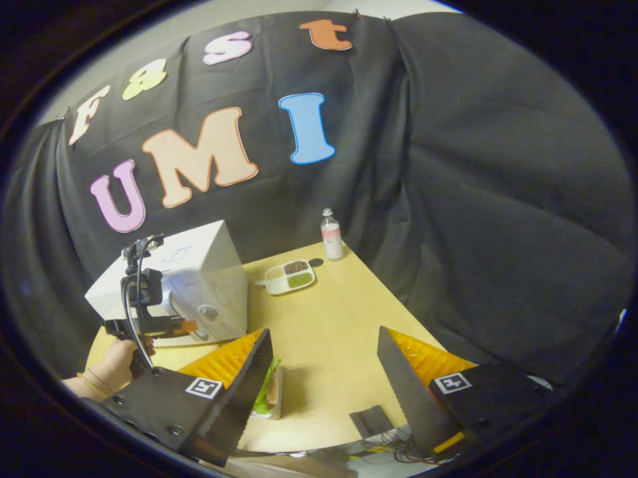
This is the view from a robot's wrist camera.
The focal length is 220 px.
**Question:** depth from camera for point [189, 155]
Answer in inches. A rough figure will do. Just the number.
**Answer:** 22

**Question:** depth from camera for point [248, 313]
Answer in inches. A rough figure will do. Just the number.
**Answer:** 21

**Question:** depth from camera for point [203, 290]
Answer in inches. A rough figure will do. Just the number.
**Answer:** 14

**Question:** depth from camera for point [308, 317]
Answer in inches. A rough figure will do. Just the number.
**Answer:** 20

